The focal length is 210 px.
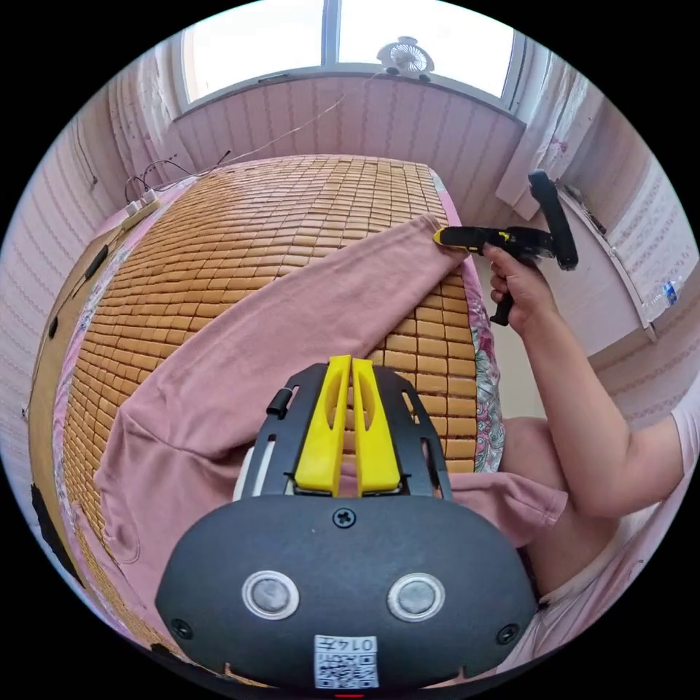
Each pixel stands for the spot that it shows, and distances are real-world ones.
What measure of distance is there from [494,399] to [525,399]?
98.7 cm

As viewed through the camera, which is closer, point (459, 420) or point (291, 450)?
point (291, 450)

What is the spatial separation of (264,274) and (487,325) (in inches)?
14.52

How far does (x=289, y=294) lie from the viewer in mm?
239

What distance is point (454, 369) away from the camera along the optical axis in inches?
10.06

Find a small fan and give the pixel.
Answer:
[406,55]

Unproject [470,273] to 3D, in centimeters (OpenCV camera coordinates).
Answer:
(21.0, -14.8, 32.1)

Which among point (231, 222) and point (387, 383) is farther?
point (231, 222)

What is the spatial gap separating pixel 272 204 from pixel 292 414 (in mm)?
504

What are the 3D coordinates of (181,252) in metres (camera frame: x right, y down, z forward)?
(-0.382, -0.228, 0.322)

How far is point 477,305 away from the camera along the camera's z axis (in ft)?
0.978

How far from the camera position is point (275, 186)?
411mm

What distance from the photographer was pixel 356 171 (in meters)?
0.448

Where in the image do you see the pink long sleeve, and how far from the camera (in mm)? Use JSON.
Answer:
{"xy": [241, 378], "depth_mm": 209}

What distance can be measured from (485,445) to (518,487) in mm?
79

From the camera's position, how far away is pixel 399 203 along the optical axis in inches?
15.25

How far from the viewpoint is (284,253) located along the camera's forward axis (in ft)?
1.027

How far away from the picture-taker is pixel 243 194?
1.311ft

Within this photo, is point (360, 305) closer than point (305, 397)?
No

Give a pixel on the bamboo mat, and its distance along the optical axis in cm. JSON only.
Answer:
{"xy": [241, 233], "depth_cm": 33.8}
